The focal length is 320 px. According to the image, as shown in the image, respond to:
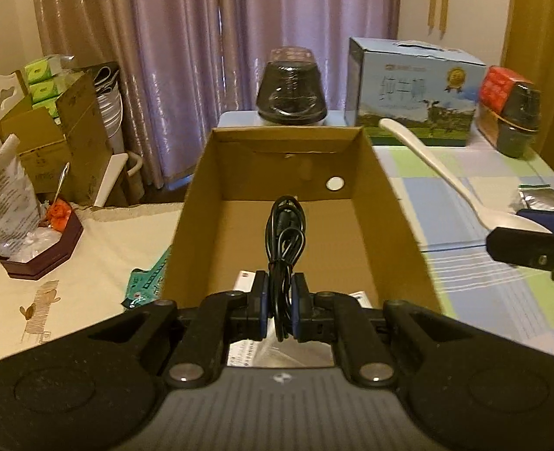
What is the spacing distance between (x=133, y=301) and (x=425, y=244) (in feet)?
1.935

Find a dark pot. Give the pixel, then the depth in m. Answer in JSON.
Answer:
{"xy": [291, 89], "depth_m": 0.506}

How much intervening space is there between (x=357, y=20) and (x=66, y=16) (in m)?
1.468

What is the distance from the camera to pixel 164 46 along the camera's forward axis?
1304mm

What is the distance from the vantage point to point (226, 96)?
57.91 inches

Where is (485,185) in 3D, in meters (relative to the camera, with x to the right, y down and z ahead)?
(0.403, -0.069, 0.532)

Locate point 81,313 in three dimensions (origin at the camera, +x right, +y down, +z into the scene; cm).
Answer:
(-46.5, 21.9, 65.6)

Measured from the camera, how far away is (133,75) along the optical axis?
4.349 ft

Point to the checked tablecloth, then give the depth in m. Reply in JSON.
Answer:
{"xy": [484, 272], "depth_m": 0.393}

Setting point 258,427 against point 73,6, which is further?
point 73,6

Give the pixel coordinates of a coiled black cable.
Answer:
[286,228]

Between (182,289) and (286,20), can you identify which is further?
(286,20)

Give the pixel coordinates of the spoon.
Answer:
(440, 171)

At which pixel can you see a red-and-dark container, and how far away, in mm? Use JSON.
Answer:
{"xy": [514, 106], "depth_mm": 530}

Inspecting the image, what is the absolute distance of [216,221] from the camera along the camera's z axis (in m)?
0.456

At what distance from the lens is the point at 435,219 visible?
474 mm

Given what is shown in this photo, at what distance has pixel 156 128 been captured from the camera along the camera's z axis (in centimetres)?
157.1

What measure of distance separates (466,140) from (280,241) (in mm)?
658

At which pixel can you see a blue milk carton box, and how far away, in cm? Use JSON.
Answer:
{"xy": [414, 91], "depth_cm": 54.6}

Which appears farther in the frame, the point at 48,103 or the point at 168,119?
the point at 168,119

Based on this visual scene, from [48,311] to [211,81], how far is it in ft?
4.075

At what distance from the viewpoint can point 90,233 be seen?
2.797 feet

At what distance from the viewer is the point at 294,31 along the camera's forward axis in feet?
4.246
